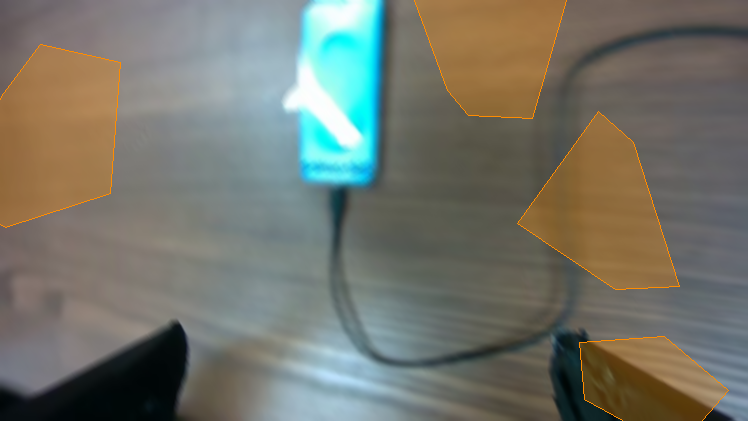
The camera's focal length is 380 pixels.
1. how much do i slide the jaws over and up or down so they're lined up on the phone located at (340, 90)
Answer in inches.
1.0 inches to the left and 1.2 inches up
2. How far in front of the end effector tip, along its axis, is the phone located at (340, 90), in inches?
9.6 inches
